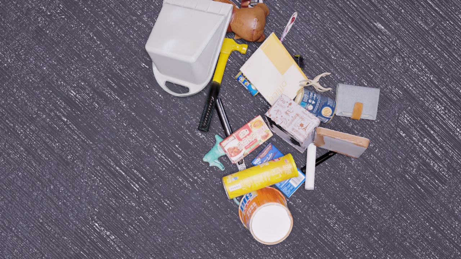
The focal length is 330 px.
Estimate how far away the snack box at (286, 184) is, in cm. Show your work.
Opposite edges: (260, 152), (298, 188)
True size ≈ 16.0 cm
Size in the image = √((298 − 260)² + (188 − 152)²) = 52 px
Distance = focal length × true size ÷ size in the image = 330 × 16.0 ÷ 52 = 101.5 cm
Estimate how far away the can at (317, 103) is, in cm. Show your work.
Opposite edges: (297, 93), (334, 114)
True size ≈ 12.7 cm
Size in the image = √((334 − 297)² + (114 − 93)²) = 43 px
Distance = focal length × true size ÷ size in the image = 330 × 12.7 ÷ 43 = 97.5 cm
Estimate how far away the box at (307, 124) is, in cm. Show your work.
Opposite edges: (268, 110), (358, 157)
True size ≈ 28.1 cm
Size in the image = √((358 − 268)² + (157 − 110)²) = 102 px
Distance = focal length × true size ÷ size in the image = 330 × 28.1 ÷ 102 = 90.9 cm
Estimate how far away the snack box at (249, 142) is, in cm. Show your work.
Opposite edges: (225, 154), (266, 124)
True size ≈ 15.0 cm
Size in the image = √((266 − 225)² + (154 − 124)²) = 51 px
Distance = focal length × true size ÷ size in the image = 330 × 15.0 ÷ 51 = 97.1 cm
